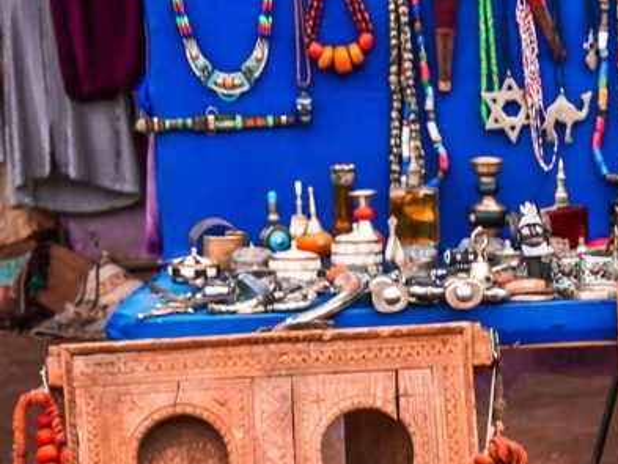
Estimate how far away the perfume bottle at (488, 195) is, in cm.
455.5
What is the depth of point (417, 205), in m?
4.496
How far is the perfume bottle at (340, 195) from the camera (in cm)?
459.8
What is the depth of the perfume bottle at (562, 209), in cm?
456.6
